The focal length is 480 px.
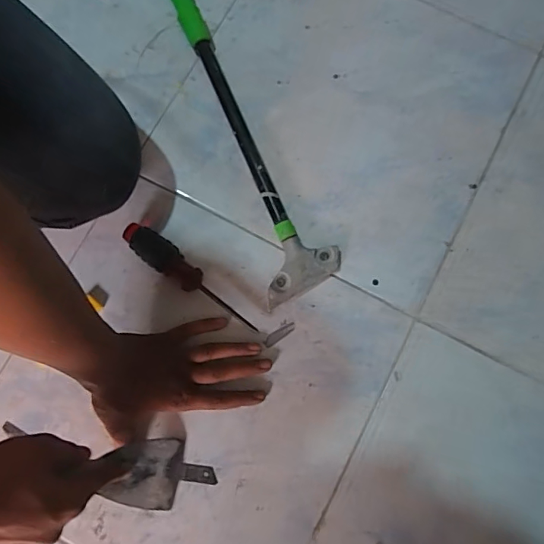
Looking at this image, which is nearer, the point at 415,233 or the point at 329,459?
the point at 329,459

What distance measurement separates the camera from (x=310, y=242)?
58.0cm

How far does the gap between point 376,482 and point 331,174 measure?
1.177 ft

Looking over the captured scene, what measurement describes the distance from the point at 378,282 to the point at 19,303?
0.39 meters

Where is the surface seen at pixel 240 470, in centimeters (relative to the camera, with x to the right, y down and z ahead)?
(-3.5, 21.8, 52.6)

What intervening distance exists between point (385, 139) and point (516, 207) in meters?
0.18

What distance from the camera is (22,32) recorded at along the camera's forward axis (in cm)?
42.5

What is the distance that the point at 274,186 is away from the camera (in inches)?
22.73

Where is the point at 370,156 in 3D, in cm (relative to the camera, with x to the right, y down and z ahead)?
(12.3, -14.4, 59.7)

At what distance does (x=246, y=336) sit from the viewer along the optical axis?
549 mm

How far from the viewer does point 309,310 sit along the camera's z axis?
55.9 centimetres

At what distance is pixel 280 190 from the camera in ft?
1.94

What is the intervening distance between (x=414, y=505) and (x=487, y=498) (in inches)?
3.10

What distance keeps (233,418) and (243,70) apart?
0.43 m

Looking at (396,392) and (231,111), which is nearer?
(396,392)

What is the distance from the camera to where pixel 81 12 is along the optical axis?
25.20 inches

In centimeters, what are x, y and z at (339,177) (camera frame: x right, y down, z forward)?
(8.3, -11.7, 59.1)

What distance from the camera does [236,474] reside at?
1.723 ft

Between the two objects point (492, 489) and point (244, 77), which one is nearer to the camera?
point (492, 489)

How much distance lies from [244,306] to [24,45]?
33.4cm

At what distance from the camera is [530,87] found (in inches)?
24.30
